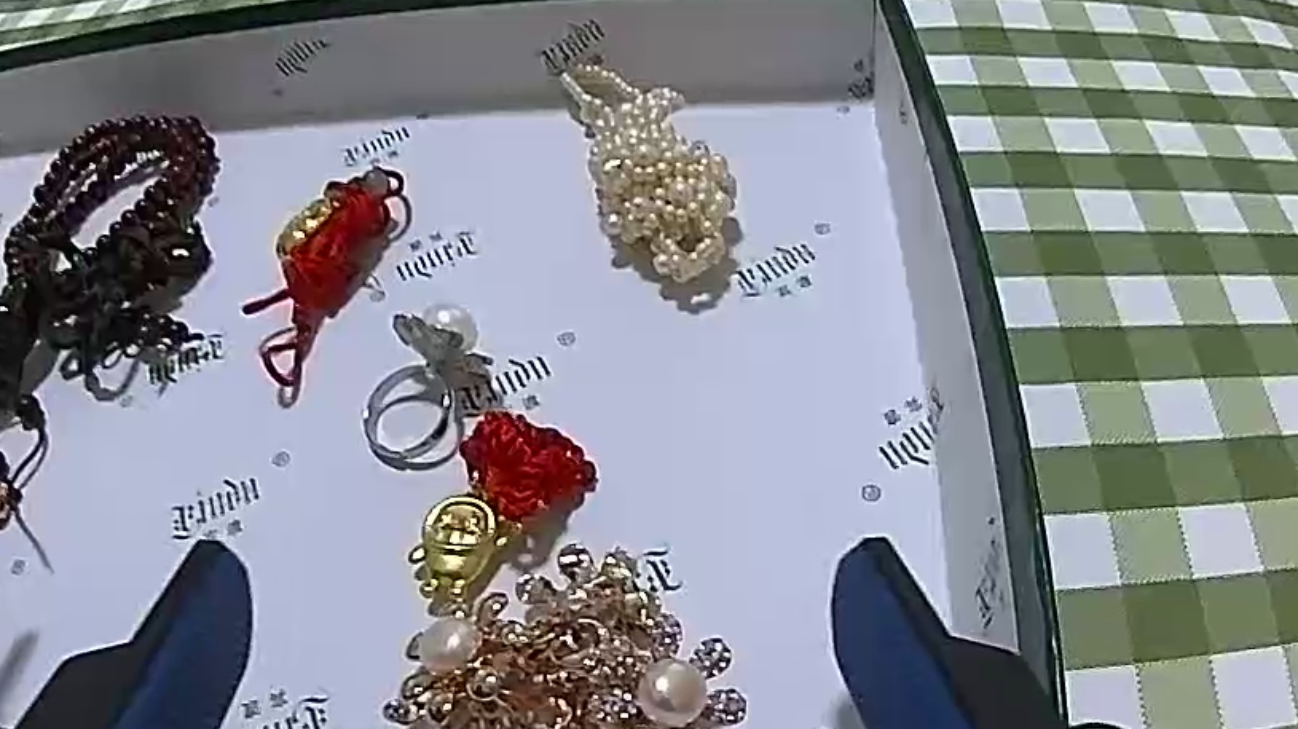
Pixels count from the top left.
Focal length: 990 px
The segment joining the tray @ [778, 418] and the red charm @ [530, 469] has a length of 4.6 centimetres.
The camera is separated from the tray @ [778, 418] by 17.0 centimetres.
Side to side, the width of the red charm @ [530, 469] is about 1.8 centimetres.
